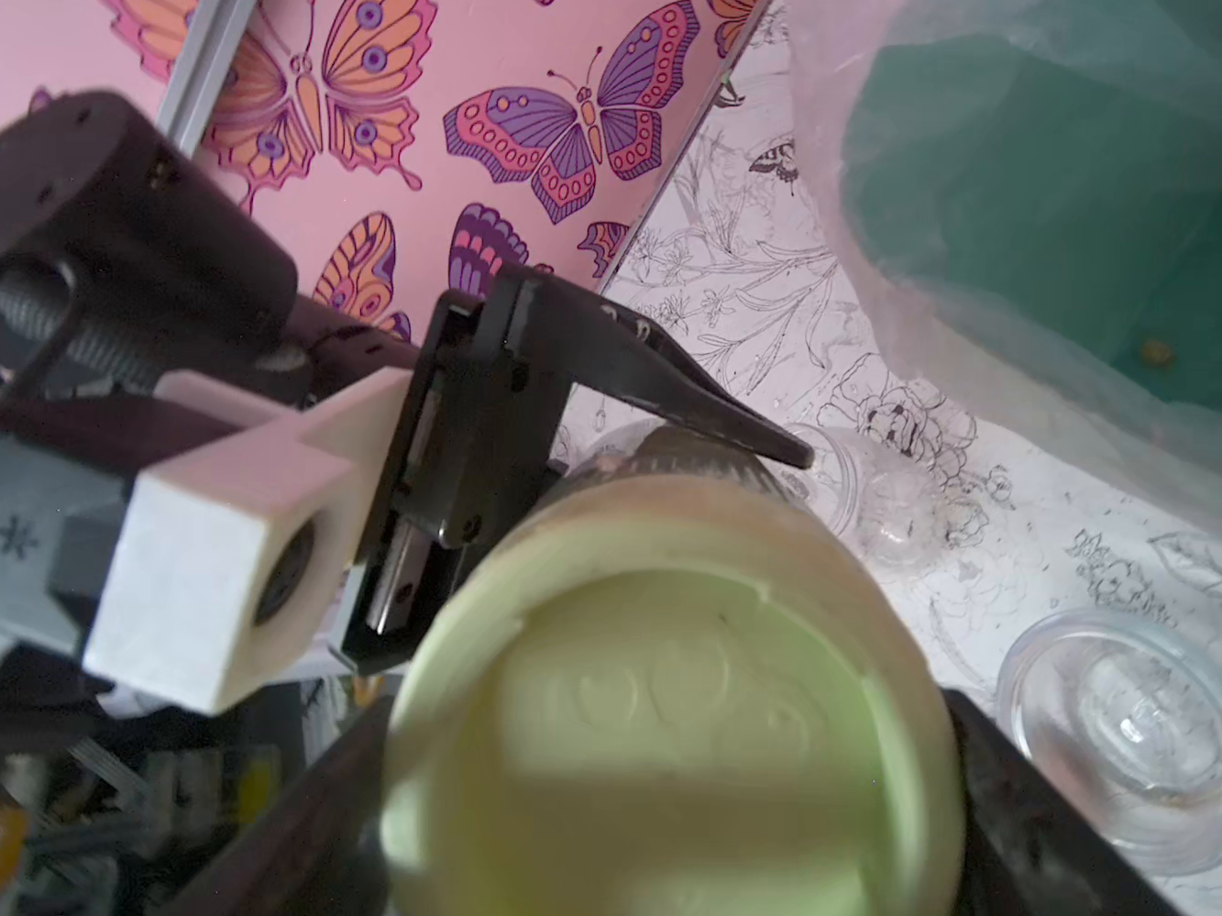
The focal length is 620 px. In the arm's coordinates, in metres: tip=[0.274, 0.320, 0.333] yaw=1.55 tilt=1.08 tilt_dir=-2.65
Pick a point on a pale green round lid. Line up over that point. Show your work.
Pale green round lid: pixel (671, 744)
Where the gripper would land: (668, 733)
Offset right in the image ≈ 0.007 m
Offset up in the image ≈ 0.000 m
Image right, in the arm's axes = (cos(yaw), sin(yaw)) = (cos(1.55), sin(1.55)) = (0.021, 1.000)
Image up, in the arm's axes = (-sin(yaw), cos(yaw)) = (-1.000, 0.021)
Move = offset right * image right + offset up * image up = 0.007 * (0.021, 1.000) + 0.000 * (-1.000, 0.021) = (0.000, 0.007) m
New position = tip + move = (0.274, 0.320) + (0.000, 0.007) = (0.274, 0.327) m
Length of the move = sqrt(0.000^2 + 0.007^2) = 0.007 m
Lined up before the move (within 0.02 m)? 0.007 < 0.02, so yes
